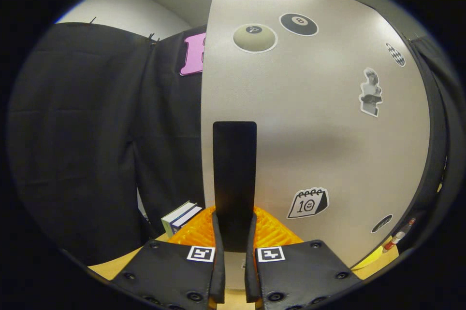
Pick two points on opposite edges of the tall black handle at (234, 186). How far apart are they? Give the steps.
True size ~ 3.0 cm
Endpoints: (214, 186), (254, 186)
Apparent size = 254 - 214 = 40 px
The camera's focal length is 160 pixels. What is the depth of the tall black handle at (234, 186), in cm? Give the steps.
Distance from the camera = focal length * true size / apparent size = 160 * 3.0 / 40 = 12.0 cm
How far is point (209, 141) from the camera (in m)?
0.14
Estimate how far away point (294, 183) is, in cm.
14.0
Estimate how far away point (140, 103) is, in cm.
76.7
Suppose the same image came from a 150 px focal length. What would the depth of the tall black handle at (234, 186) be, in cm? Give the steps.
Distance from the camera = focal length * true size / apparent size = 150 * 3.0 / 40 = 11.2 cm
